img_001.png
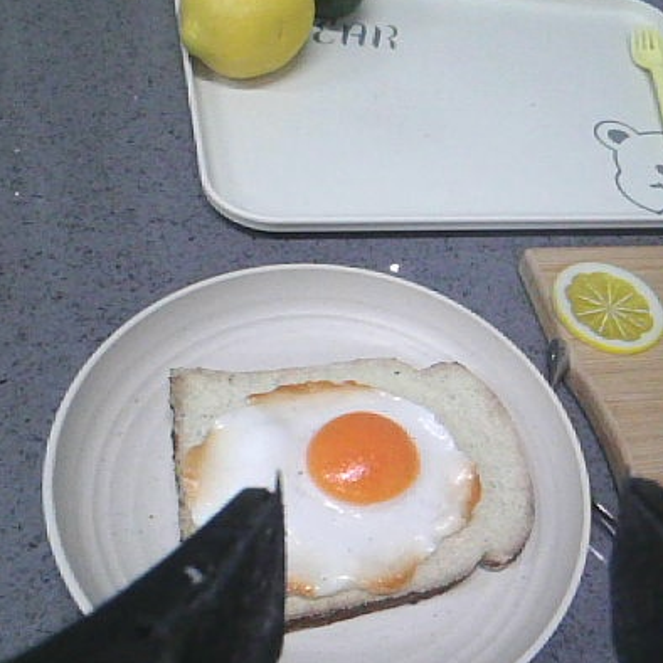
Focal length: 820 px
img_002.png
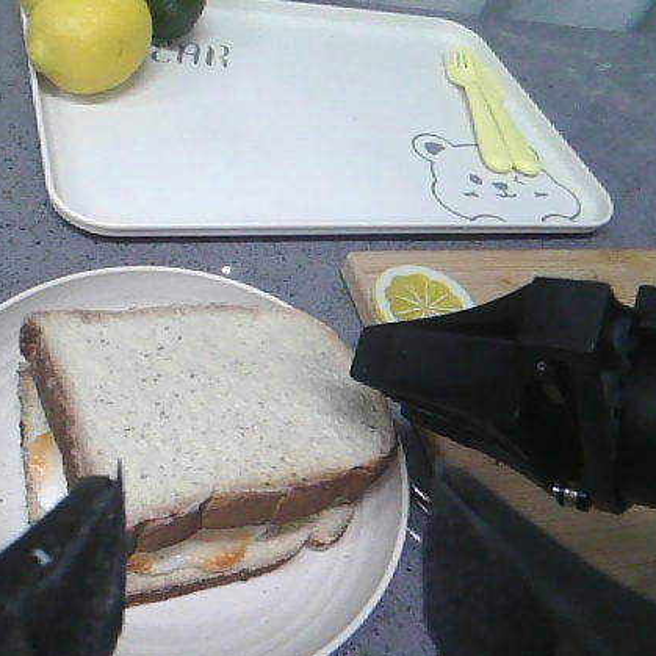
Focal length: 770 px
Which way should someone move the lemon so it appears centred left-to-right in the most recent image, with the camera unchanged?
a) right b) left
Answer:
a)
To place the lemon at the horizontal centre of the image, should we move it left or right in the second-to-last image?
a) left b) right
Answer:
a)
